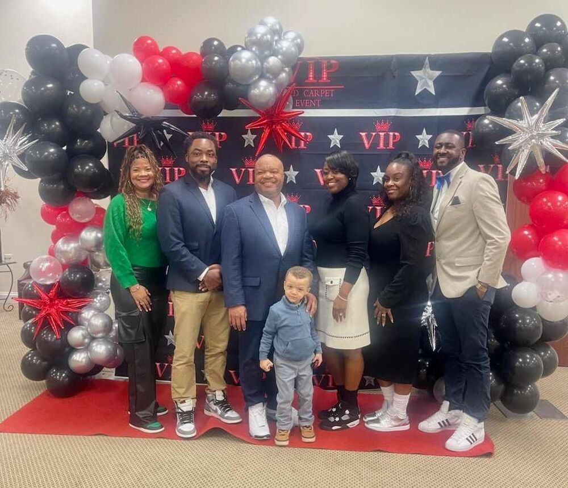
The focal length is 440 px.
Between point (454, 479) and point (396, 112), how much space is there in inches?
83.7

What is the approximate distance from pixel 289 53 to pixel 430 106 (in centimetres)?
98

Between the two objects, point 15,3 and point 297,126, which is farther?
point 15,3

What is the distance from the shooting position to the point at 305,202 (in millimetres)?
2963

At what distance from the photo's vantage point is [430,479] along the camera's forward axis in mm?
2086

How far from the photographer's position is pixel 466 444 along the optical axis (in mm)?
2299

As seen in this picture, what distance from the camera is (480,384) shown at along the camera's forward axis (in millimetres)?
2301

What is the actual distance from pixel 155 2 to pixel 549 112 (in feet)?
9.07

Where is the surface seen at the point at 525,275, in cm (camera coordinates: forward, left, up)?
(249, -138, -18)

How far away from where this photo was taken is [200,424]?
252 centimetres

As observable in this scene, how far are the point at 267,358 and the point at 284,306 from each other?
302 mm

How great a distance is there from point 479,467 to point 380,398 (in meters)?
0.81

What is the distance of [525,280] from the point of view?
2504mm

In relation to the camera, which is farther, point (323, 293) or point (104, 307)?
point (104, 307)

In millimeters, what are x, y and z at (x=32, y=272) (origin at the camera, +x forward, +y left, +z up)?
(2766, 1593, -180)

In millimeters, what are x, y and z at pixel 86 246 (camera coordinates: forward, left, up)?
(2750, 1248, -18)

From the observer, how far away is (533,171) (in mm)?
2451

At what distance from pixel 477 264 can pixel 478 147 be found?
2.69 feet

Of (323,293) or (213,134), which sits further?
(213,134)

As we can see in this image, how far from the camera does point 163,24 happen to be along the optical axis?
326 cm

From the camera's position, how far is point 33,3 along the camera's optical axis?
15.3 feet

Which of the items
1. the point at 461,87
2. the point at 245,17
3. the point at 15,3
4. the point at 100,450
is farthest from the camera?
the point at 15,3

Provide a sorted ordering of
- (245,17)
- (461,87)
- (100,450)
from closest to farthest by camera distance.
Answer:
(100,450) → (461,87) → (245,17)
